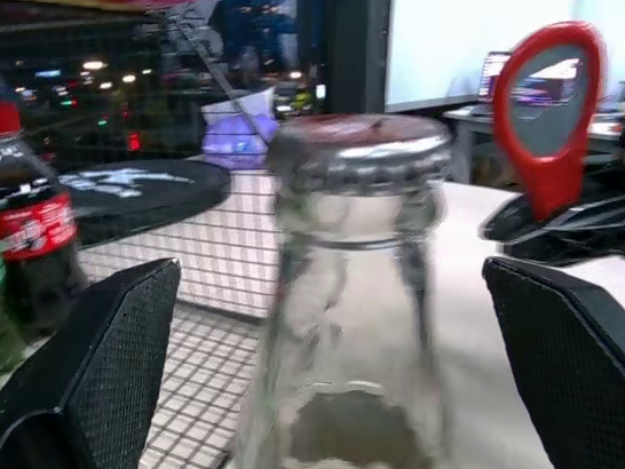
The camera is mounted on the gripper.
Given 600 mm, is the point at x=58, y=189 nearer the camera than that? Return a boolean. True
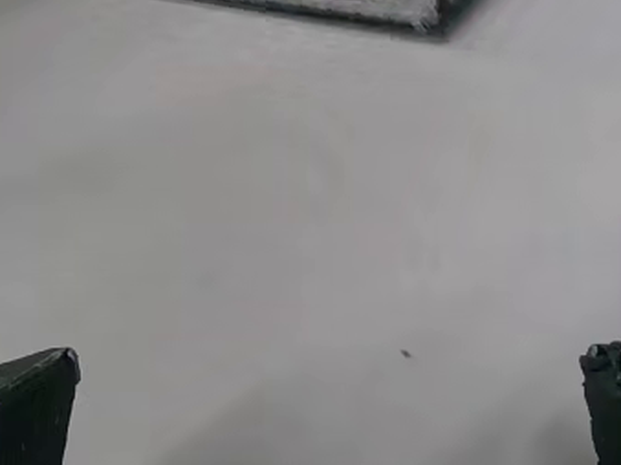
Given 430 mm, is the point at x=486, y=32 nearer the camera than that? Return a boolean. True
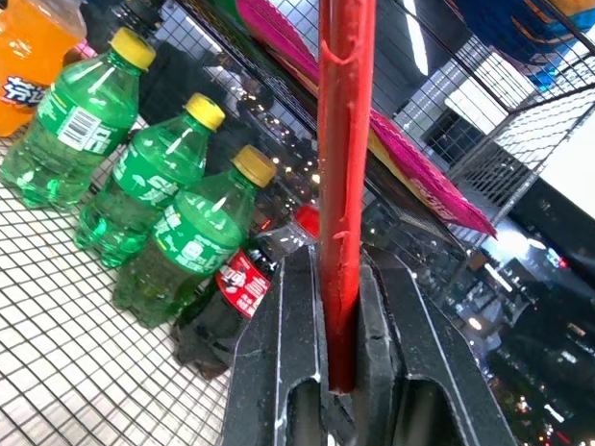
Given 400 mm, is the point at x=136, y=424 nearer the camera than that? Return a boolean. True
